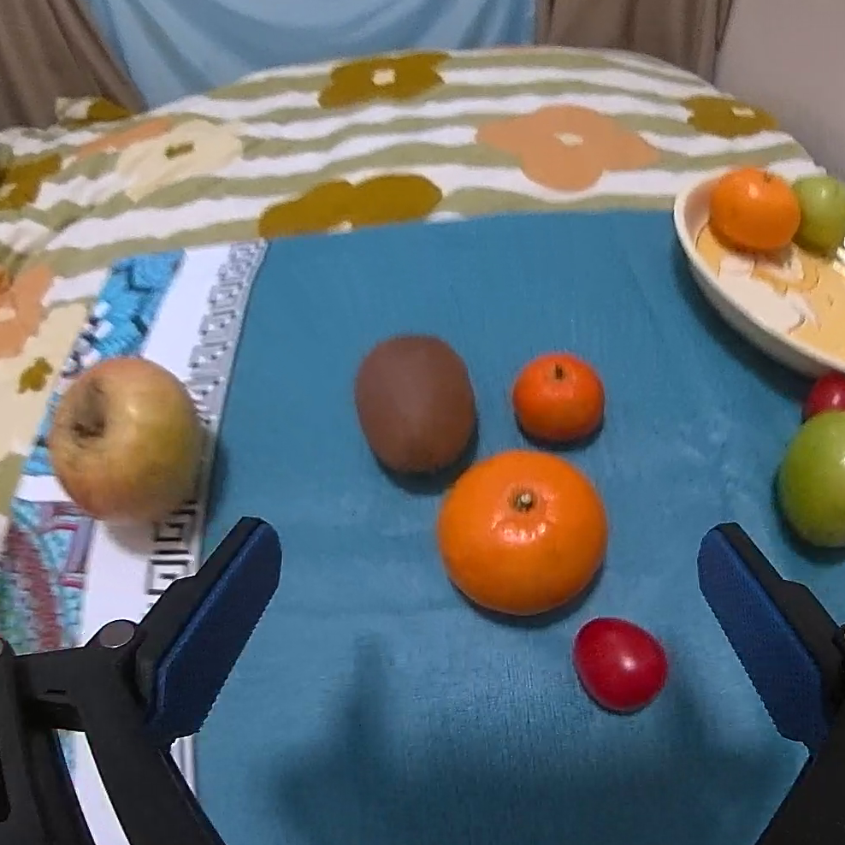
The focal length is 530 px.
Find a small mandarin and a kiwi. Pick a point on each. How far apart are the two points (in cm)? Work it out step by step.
Small mandarin: at (558, 398), depth ~ 21.0 cm
Kiwi: at (414, 401), depth ~ 20.0 cm
Offset across the image ~ 5.6 cm
Depth offset = 21.0 - 20.0 = 1.0 cm
Straight-line distance = sqrt(offset across the image**2 + depth offset**2) = sqrt(5.6**2 + 1.0**2) = 5.7 cm
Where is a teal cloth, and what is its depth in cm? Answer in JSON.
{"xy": [495, 794], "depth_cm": 13.5}
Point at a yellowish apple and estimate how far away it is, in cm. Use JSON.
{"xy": [124, 436], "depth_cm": 16.0}
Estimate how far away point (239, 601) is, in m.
0.086
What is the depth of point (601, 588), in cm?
18.5
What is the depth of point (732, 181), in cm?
29.0
